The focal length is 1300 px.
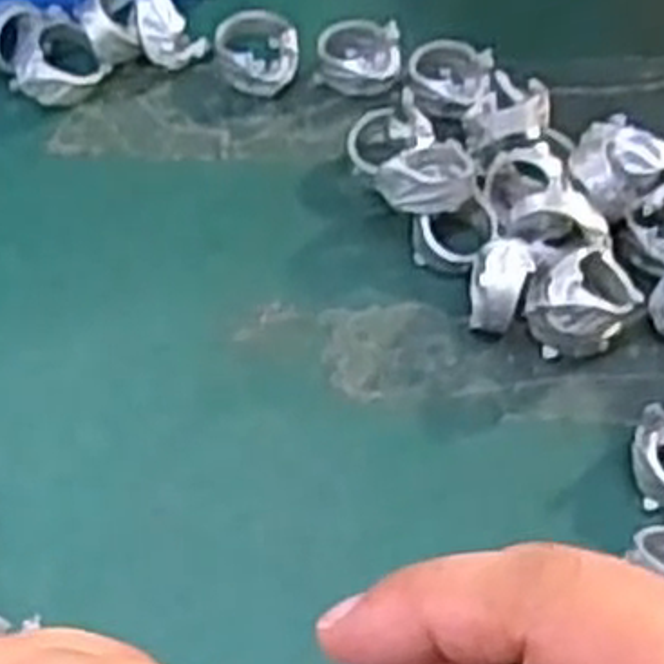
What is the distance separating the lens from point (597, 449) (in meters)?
0.36

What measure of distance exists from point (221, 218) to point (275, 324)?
0.04 metres

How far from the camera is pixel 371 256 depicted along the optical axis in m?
0.41

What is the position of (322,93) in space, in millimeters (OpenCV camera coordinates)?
(-4, -77, 443)

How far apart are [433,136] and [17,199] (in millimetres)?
132

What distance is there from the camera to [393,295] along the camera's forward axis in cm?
39.5

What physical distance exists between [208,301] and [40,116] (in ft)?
0.31

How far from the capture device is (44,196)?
416 mm

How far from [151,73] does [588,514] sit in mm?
210

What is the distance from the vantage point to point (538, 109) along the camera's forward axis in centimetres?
42.0

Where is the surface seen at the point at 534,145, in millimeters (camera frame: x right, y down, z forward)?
(61, -55, 411)

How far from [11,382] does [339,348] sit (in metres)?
0.10

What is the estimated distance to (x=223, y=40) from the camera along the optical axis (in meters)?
0.45

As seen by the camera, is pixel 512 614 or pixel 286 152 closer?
pixel 512 614

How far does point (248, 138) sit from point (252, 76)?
22 mm

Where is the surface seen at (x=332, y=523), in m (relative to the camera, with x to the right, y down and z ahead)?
(0.000, 0.052, 0.349)

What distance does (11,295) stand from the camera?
1.285ft

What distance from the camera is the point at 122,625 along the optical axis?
330mm

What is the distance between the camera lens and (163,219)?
41.2 cm
